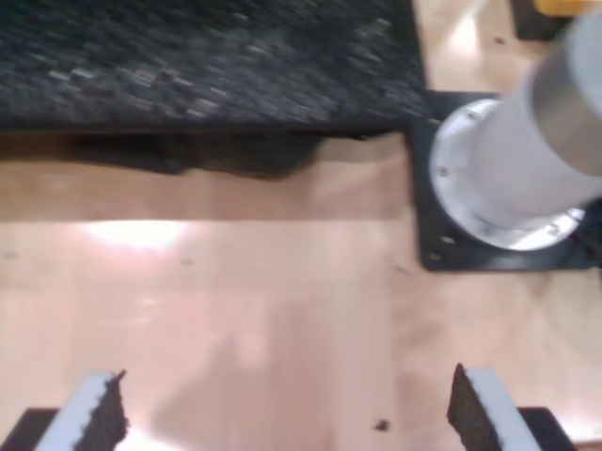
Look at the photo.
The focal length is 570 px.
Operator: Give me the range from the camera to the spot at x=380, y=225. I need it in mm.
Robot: roughly 420mm
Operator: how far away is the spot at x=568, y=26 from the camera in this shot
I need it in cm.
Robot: roughly 47.9cm
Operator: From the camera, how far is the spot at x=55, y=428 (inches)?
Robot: roughly 4.5in
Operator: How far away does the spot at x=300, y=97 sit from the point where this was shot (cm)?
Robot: roughly 33.7cm
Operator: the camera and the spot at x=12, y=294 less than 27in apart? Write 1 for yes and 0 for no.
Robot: 1
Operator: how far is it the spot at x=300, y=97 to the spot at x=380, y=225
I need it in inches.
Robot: roughly 5.0in
